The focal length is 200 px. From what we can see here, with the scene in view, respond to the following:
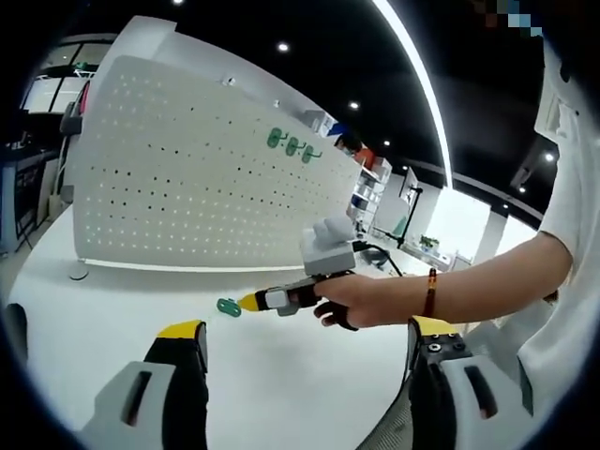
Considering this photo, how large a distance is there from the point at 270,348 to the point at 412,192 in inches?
96.75

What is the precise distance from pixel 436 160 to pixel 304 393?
202.66 inches

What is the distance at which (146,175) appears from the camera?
244 millimetres

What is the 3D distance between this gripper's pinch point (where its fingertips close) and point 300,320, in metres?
0.269

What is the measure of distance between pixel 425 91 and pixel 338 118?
2410 mm

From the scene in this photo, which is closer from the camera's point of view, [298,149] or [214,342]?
[214,342]

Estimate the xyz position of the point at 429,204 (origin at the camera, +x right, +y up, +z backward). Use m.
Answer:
(3.514, 0.689, -4.724)

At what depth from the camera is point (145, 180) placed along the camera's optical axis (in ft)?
0.806

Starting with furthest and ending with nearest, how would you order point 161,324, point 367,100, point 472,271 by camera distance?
point 367,100
point 161,324
point 472,271

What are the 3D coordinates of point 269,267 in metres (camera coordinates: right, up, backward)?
(-0.093, -0.102, -0.521)

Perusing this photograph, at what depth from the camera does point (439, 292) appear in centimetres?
17.5

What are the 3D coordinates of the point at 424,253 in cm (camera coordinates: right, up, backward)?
(204.3, -41.1, -292.2)

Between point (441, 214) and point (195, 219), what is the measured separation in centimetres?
574.6

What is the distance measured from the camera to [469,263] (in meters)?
2.685

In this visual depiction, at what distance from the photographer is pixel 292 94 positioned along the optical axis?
110.07 inches

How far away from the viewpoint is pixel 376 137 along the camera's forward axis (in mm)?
4128

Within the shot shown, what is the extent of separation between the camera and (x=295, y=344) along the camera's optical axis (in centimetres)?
28.9

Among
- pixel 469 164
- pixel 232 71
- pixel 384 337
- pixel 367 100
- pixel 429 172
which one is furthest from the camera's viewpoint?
pixel 429 172

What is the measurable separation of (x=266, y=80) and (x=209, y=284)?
318.6cm

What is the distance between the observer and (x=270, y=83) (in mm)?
2459

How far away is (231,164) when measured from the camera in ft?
1.130

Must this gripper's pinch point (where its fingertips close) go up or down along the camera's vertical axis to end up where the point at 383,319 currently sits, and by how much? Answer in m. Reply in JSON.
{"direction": "down", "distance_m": 0.054}

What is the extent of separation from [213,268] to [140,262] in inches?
6.67

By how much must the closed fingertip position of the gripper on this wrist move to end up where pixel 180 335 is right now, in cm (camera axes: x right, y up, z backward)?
(-5.9, -0.2, 5.0)

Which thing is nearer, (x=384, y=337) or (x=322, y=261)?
(x=322, y=261)

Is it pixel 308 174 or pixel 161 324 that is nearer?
pixel 161 324

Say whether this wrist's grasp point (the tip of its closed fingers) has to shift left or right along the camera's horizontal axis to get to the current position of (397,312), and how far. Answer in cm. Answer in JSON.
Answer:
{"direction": "right", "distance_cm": 10.7}
